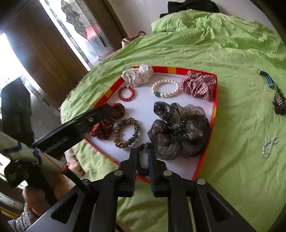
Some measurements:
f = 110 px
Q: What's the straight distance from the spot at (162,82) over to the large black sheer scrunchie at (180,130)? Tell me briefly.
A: Somewhere around 0.175 metres.
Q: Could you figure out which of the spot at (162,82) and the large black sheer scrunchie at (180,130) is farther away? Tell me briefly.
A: The spot at (162,82) is deeper.
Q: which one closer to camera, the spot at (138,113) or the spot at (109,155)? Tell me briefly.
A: Pretty sure it's the spot at (109,155).
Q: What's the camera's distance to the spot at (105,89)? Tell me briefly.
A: It's roughly 0.342 metres from the lens.
